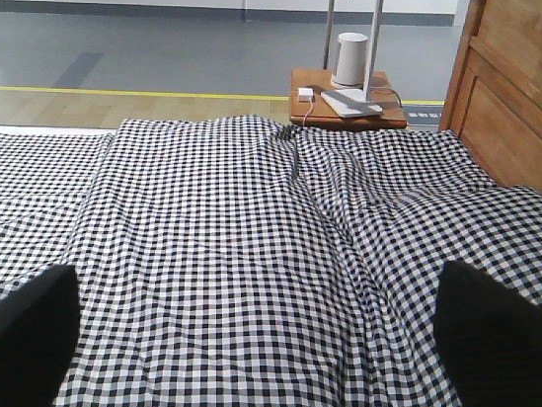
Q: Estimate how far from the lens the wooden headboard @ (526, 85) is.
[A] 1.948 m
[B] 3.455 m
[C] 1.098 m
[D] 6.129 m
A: C
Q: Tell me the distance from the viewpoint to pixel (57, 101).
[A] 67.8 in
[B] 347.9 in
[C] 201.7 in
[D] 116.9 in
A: D
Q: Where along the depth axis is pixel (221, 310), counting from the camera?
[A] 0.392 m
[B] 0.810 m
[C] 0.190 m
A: B
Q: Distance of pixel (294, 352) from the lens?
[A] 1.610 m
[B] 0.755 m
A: B
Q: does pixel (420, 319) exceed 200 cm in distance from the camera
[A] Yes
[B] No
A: B
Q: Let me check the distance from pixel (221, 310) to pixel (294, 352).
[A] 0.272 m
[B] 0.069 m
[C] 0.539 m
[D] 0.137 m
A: D
